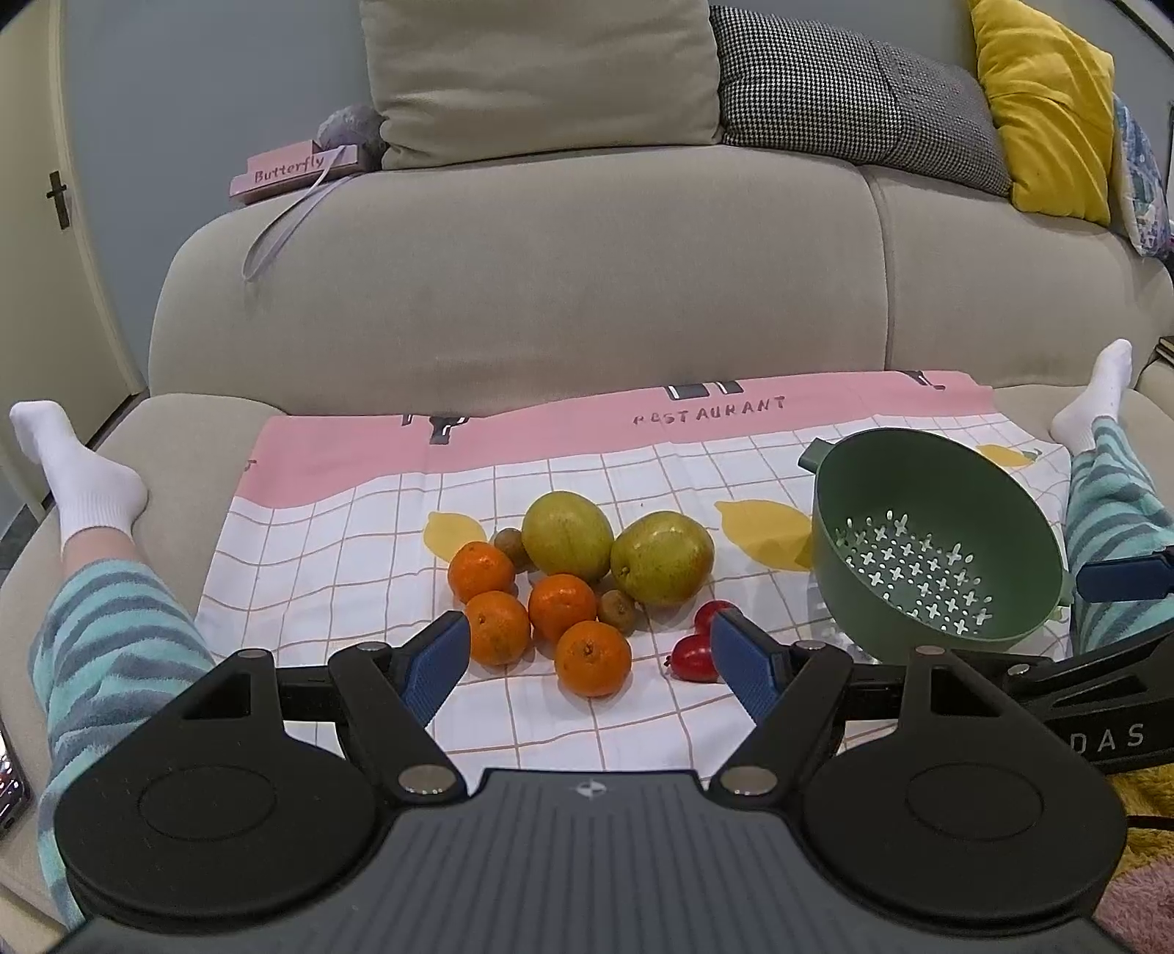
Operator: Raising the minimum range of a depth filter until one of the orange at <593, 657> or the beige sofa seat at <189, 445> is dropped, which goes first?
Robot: The orange.
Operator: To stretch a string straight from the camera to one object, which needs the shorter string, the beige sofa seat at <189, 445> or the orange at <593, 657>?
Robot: The orange.
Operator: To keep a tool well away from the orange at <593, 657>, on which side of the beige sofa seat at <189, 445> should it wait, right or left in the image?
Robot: Left.
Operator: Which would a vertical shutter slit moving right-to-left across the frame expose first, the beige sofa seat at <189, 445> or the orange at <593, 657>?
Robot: The orange.
